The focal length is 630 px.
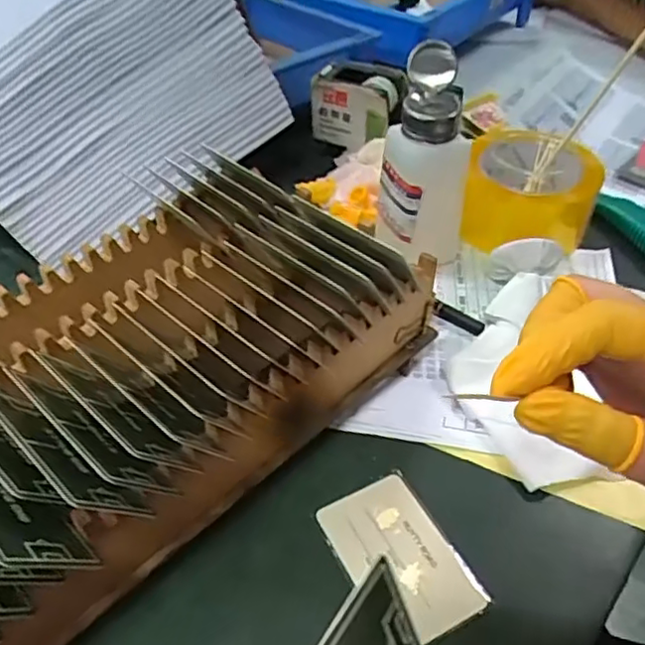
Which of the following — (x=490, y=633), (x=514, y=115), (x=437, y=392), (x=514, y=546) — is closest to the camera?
(x=490, y=633)

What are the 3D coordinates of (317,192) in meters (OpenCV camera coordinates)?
(-0.005, -0.113, 0.545)

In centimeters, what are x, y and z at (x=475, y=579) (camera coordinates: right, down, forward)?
(7.7, 12.9, 31.8)

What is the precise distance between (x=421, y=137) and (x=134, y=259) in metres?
0.205

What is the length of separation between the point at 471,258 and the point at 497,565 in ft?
0.818

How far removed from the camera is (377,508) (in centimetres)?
34.7

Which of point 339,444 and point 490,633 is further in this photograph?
point 339,444

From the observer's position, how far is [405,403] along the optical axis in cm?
39.6

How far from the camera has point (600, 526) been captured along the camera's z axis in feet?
1.080

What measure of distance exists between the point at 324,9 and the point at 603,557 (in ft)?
1.801

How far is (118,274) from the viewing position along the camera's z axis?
399mm

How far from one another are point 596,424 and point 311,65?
0.438 m

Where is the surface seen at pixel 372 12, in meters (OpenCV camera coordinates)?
(0.048, -0.297, 0.605)

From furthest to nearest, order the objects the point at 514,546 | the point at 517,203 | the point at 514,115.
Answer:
1. the point at 514,115
2. the point at 517,203
3. the point at 514,546

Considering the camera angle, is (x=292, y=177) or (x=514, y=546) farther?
(x=292, y=177)

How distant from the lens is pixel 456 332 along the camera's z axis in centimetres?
44.2

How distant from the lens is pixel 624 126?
644mm

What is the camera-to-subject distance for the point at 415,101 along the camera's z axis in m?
0.409

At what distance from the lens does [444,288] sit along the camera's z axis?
0.470 metres

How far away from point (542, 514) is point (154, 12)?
1.597ft

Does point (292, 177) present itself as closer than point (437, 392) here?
No

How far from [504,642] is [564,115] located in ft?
1.649

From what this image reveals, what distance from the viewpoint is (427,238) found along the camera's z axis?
46.2 cm
